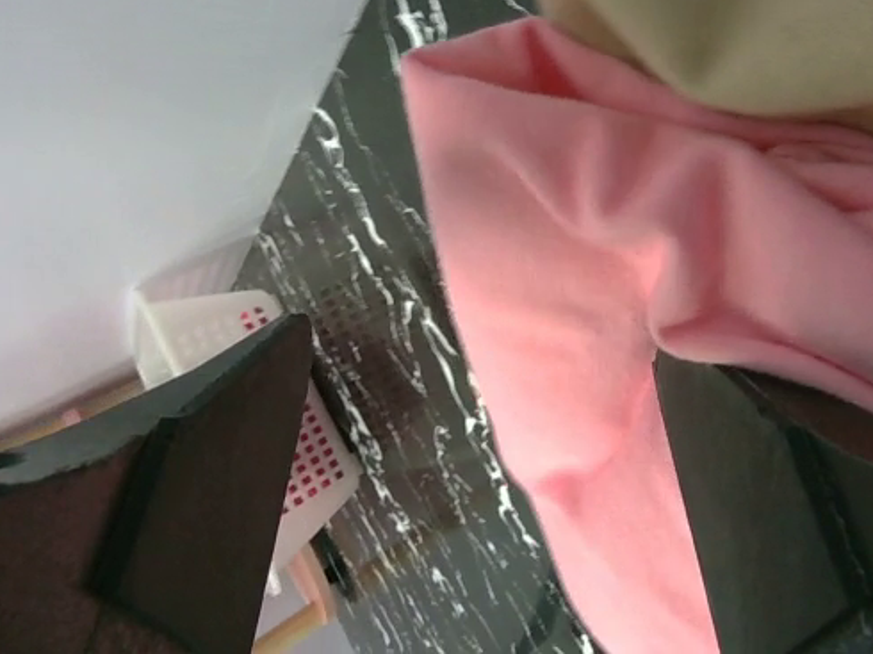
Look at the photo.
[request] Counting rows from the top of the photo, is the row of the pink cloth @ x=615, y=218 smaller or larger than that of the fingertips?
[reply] Smaller
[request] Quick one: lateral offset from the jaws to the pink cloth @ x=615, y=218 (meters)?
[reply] Right: 0.024 m
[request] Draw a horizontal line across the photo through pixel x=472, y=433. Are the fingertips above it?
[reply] Yes
